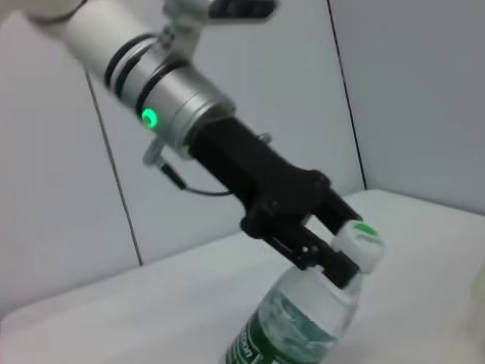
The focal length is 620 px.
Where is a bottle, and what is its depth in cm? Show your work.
Position in the image: (304, 315)
Endpoints: (267, 294), (335, 345)
Size in the image = √((335 - 267)² + (345 - 294)²) = 85 px
Physical size ≈ 5.9 cm
Depth = focal length × physical size / size in the image = 620 × 5.9 / 85 = 43.0 cm
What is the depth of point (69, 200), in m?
0.88
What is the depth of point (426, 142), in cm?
88.5
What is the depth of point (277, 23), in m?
0.98
